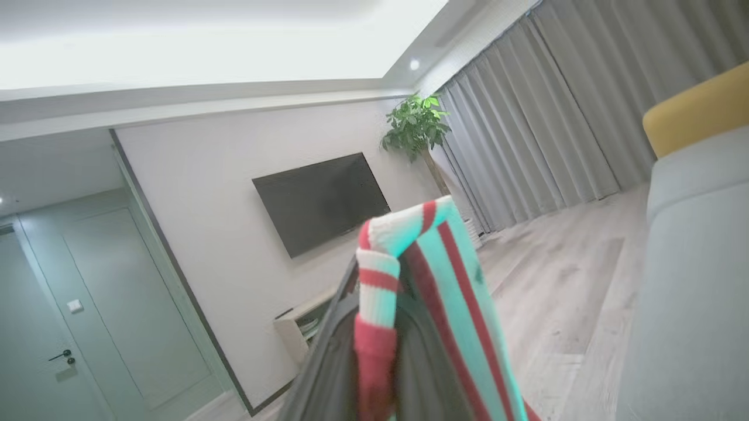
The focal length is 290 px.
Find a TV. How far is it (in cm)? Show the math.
Position in the image: (320, 197)
Edge pixels: (307, 165), (340, 235)
Apparent size = sqrt((340 - 307)^2 + (235 - 165)^2) = 77 px
Actual size ≈ 72.0 cm
Depth = focal length * actual size / apparent size = 290 * 72.0 / 77 = 271.2 cm
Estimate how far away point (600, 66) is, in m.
2.639
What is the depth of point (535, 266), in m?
2.130
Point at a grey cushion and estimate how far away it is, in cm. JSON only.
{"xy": [685, 376], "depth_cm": 43.4}
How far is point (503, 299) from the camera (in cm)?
186.8
